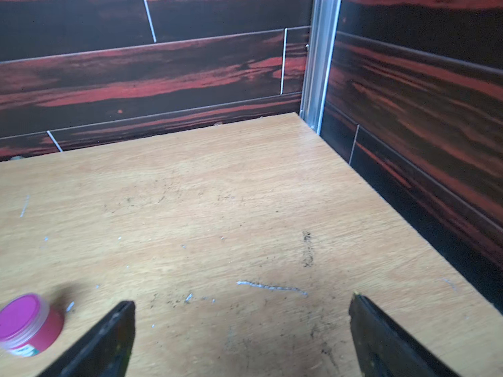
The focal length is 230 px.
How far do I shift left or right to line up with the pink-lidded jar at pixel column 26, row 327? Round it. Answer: Left 0.16 m
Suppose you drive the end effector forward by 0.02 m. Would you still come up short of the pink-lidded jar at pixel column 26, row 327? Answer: Yes
